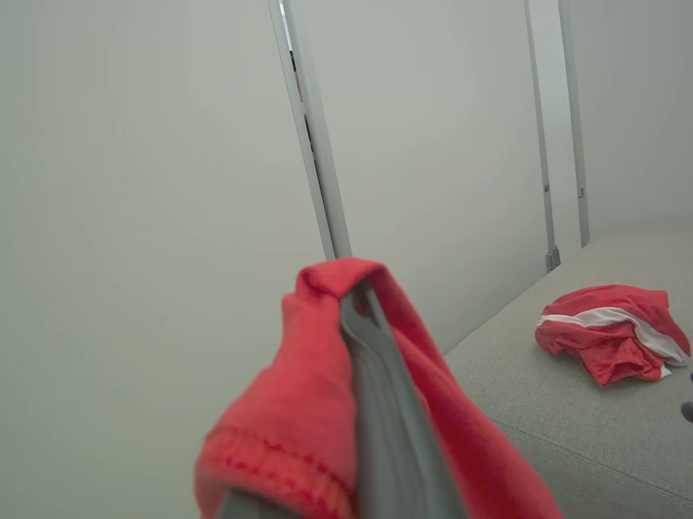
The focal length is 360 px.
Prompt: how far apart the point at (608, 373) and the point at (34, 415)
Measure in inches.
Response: about 30.0 in

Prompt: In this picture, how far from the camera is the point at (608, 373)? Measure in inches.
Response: about 17.1 in

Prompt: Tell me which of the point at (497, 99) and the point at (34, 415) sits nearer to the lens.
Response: the point at (34, 415)

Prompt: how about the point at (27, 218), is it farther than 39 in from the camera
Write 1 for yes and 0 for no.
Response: 0

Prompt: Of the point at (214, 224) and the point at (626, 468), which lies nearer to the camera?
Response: the point at (626, 468)

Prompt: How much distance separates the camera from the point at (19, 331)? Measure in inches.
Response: about 18.0 in

